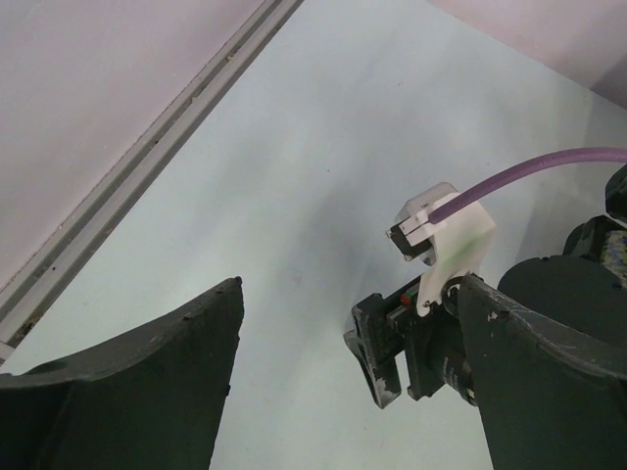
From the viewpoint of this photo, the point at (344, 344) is 39.0 centimetres away.
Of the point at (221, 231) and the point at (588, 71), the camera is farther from the point at (588, 71).
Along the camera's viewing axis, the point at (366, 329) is 27.3 centimetres out.
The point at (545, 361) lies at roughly 7.8 centimetres from the camera.
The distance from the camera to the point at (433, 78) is 53.9 centimetres.
